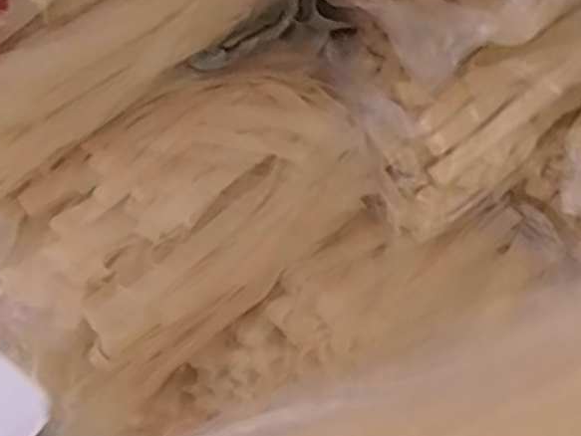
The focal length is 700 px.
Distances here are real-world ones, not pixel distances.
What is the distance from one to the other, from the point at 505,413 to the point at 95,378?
28.2cm

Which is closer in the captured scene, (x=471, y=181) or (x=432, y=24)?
(x=432, y=24)

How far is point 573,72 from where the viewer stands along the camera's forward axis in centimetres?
68.3

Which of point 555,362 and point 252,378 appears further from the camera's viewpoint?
point 252,378

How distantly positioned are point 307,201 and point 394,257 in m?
0.111

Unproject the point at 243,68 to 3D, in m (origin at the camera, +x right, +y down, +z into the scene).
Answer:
(-0.041, -0.132, 0.609)

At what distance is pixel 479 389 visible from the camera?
1.559 ft

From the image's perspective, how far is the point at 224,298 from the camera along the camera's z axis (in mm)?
546

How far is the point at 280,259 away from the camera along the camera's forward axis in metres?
0.583

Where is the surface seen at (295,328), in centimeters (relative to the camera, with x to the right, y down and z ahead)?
(0.4, 9.1, 57.5)

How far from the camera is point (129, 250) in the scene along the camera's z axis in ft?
1.678

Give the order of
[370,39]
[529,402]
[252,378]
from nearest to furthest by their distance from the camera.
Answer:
1. [529,402]
2. [252,378]
3. [370,39]

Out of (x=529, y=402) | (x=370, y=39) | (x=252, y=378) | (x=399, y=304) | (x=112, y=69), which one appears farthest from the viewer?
(x=370, y=39)

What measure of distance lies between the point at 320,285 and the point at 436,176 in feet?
0.525

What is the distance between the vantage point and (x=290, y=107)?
61.9 centimetres

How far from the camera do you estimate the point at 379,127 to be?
2.189 feet

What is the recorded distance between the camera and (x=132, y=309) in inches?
19.38

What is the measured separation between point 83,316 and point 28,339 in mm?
41

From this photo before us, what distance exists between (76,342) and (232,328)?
0.128 metres

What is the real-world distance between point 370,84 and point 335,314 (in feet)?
0.774

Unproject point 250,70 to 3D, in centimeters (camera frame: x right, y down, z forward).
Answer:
(-3.5, -13.1, 61.3)

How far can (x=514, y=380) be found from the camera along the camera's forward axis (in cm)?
48.0

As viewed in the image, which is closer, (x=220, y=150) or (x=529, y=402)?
(x=529, y=402)
